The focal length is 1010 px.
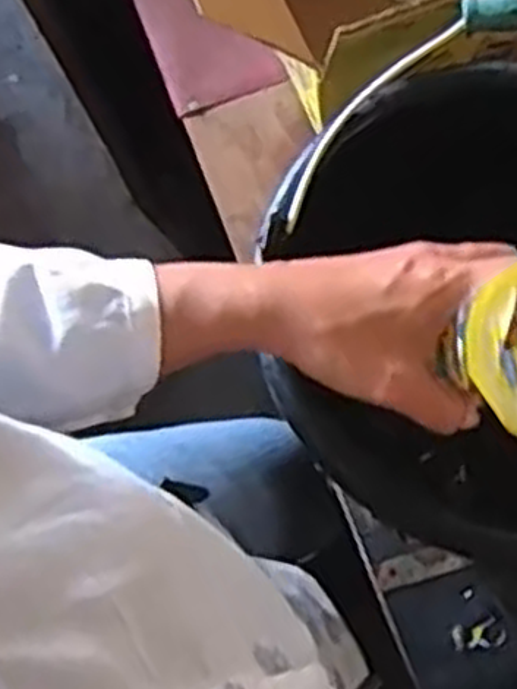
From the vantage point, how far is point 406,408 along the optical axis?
448mm

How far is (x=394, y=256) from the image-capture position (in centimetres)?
45.8

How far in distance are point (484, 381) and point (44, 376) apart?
7.18 inches

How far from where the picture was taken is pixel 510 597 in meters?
0.701

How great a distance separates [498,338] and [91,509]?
0.198 meters

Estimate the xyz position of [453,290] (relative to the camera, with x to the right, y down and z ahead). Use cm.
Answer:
(8.8, -2.5, 44.7)

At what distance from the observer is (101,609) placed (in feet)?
0.926

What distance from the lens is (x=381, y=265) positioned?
45.6cm

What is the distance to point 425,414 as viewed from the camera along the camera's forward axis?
45.1 centimetres

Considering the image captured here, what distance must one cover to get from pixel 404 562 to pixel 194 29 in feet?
1.498

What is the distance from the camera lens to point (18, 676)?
0.263 m

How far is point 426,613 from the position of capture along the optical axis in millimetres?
705

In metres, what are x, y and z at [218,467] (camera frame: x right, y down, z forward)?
(-0.025, 0.081, 0.726)

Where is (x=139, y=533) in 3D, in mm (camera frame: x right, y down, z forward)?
(-33, 52, 305)

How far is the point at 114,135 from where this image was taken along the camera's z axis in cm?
111.8
